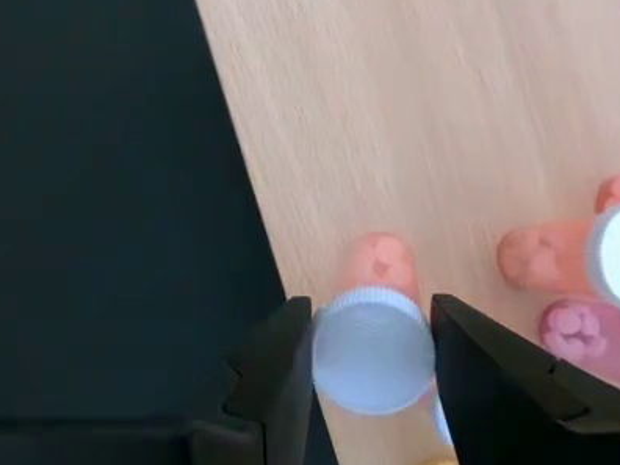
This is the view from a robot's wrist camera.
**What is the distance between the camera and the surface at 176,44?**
Somewhere near 29.5 cm.

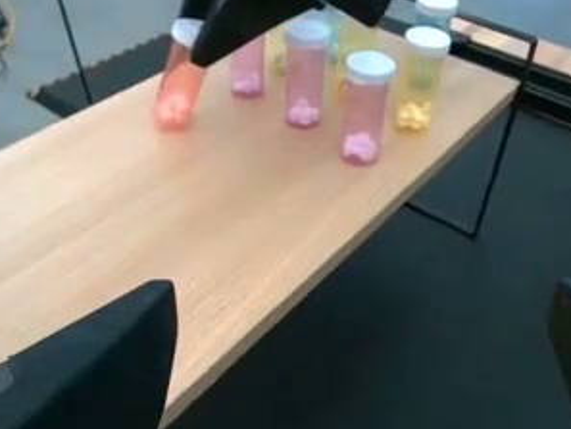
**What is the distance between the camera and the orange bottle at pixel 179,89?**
Somewhere near 38.6 cm.

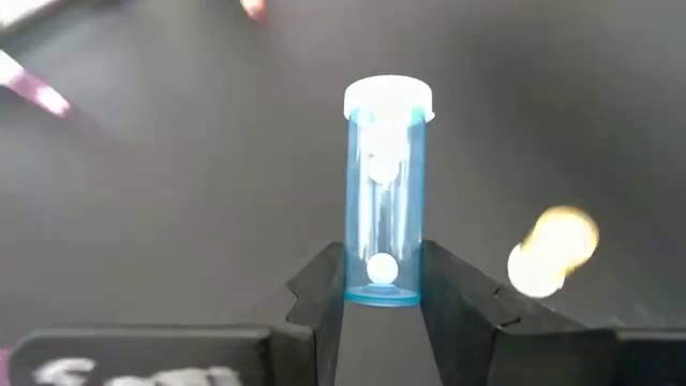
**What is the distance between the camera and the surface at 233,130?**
Somewhere near 30.6 cm.

